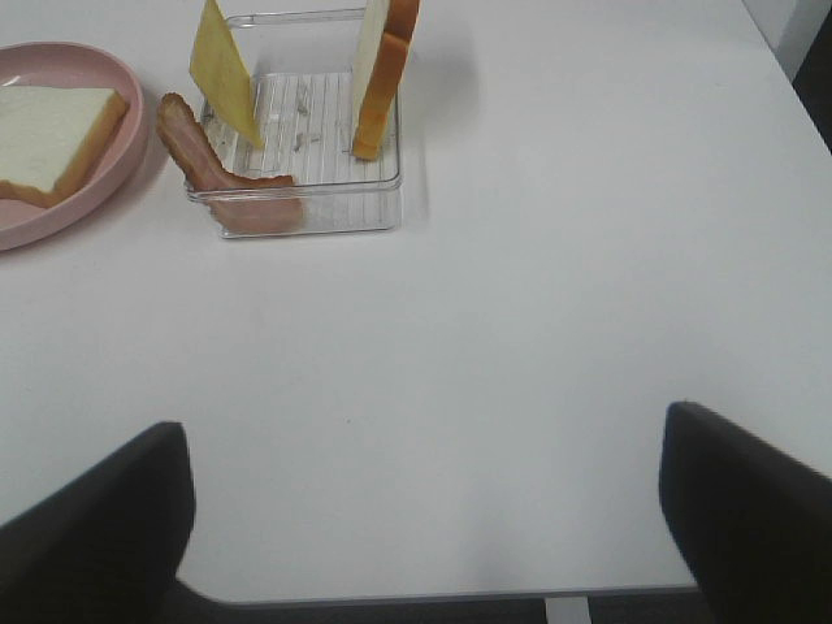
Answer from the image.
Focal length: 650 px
Left/right offset of the bacon strip with respect to the end effector, in inches? Format: JSON Positive means right.

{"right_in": -5.3}

Before grasping, in my camera's picture, do I need to go up or down to point straight at the bacon strip? Format: JSON

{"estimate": "up"}

How far away along the pointing direction is the bacon strip from the gripper fingertips, in inches? Format: JSON

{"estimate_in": 11.7}

